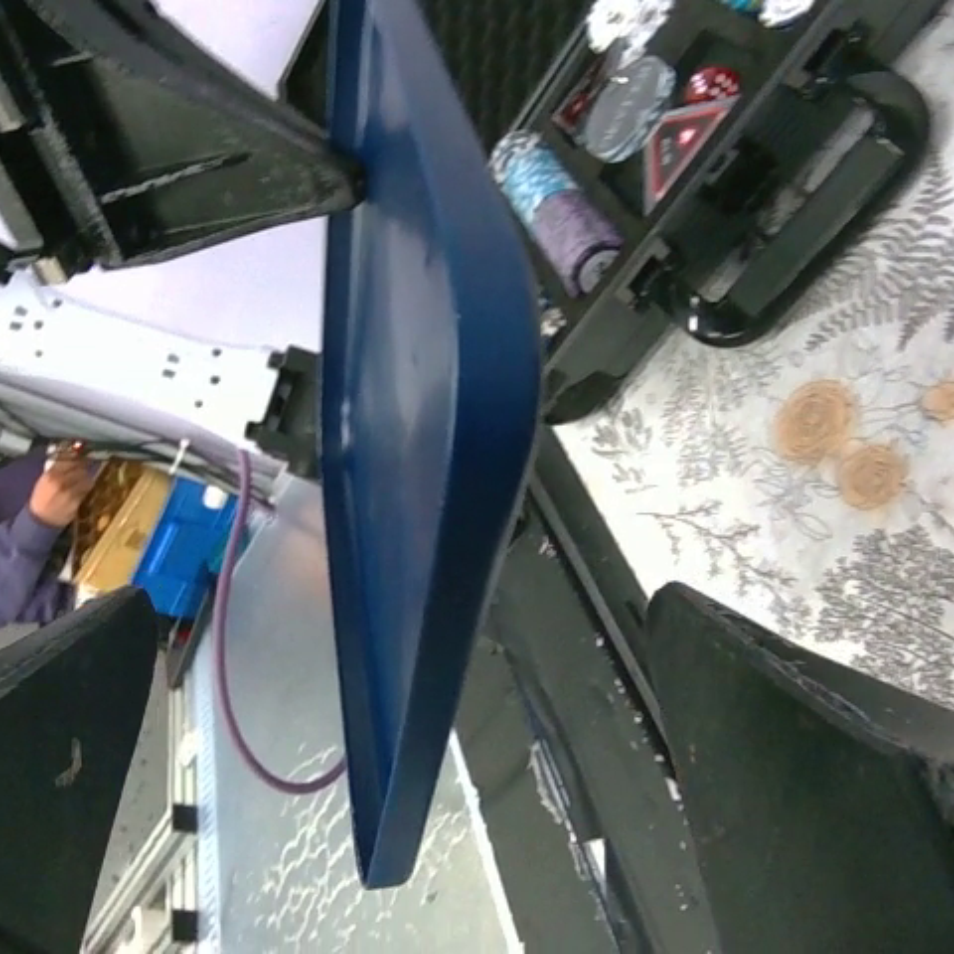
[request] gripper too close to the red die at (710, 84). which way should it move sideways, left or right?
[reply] Left
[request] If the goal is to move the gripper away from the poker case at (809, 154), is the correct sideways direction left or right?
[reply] Left
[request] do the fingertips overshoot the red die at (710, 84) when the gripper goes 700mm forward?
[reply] Yep
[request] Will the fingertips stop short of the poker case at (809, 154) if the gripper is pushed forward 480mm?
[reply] Nope
